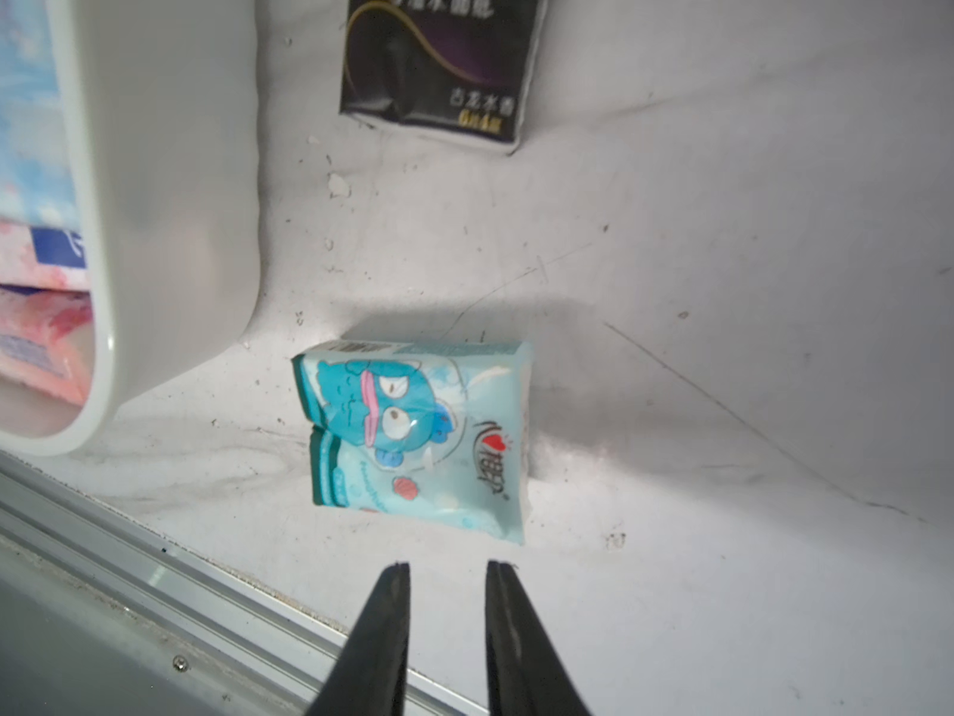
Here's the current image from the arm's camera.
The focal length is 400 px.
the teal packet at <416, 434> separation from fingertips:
0.036 metres
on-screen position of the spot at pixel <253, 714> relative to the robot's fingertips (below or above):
below
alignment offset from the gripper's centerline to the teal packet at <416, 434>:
left 0.010 metres, up 0.020 metres
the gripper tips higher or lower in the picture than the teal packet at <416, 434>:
lower
